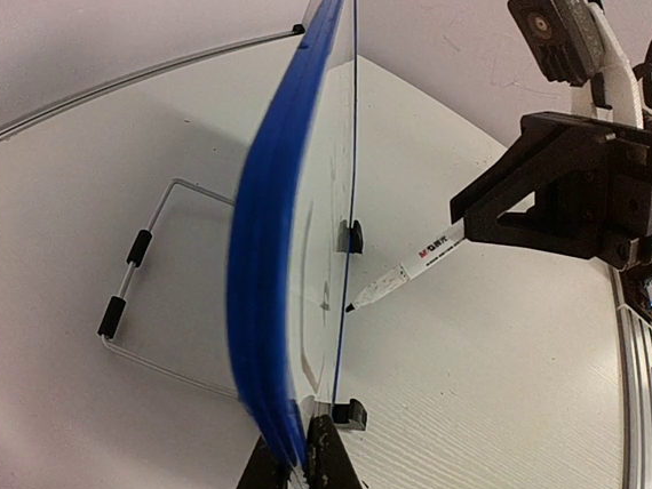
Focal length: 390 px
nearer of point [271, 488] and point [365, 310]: point [271, 488]
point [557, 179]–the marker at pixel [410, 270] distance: 9.0 cm
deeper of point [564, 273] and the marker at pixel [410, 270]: point [564, 273]
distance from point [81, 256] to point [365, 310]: 22.5 cm
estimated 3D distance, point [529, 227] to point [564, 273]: 37.8 cm
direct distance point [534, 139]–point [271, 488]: 19.6 cm
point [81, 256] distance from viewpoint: 24.9 cm
